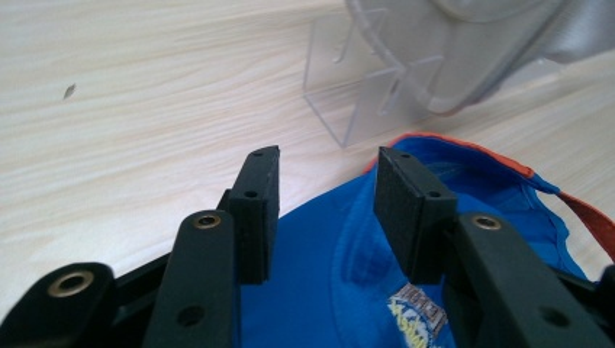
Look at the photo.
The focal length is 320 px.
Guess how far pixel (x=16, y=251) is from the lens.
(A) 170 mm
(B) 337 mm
A
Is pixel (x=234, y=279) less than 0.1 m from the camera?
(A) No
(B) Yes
B
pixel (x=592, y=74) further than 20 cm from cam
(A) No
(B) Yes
B
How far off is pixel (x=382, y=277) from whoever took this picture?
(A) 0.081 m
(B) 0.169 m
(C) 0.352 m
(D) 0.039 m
B
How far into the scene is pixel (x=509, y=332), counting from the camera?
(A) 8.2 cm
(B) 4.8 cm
B
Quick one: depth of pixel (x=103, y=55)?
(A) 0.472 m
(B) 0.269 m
B
